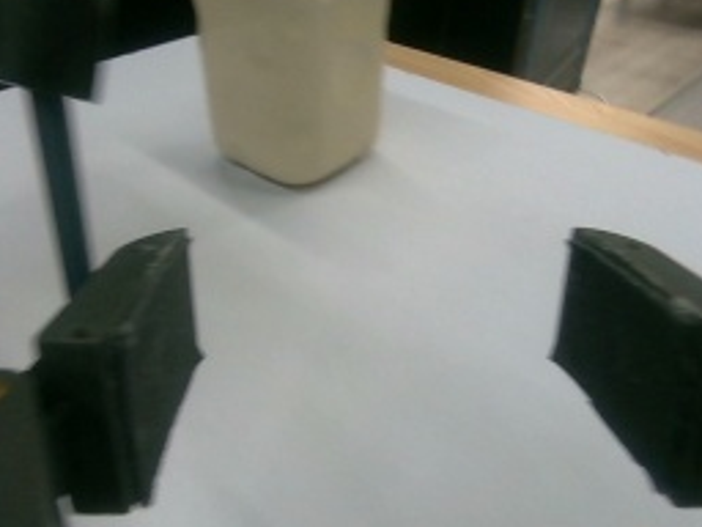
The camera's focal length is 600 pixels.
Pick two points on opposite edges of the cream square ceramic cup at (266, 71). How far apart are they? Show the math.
Actual size ≈ 9.5 cm
Endpoints: (204, 71), (382, 71)
Apparent size = 382 - 204 = 178 px
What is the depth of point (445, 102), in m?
0.429
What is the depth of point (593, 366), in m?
0.094
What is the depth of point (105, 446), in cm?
7.3
